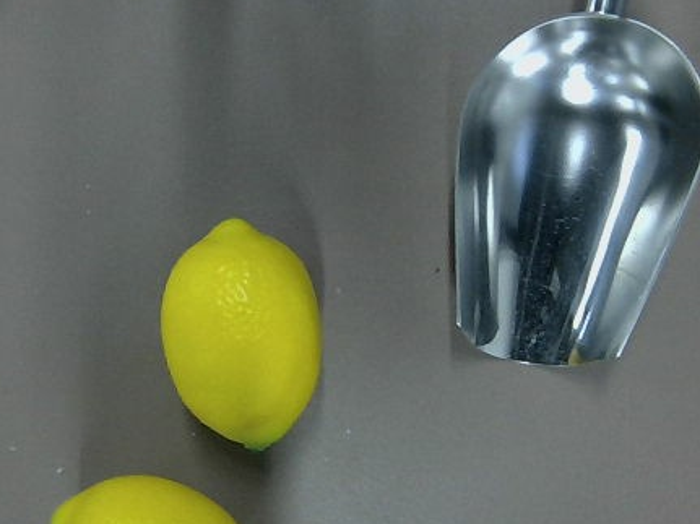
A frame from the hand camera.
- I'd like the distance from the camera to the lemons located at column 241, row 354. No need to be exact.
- 28 cm
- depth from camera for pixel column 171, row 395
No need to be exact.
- 34 cm
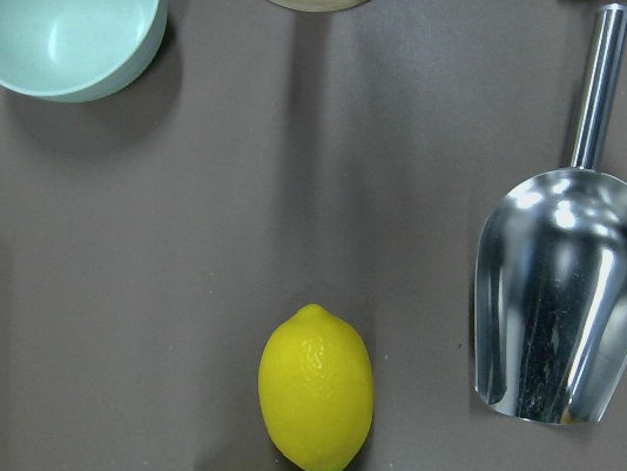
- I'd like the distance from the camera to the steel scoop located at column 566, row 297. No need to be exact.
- 31 cm
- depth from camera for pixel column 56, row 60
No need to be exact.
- 39 cm
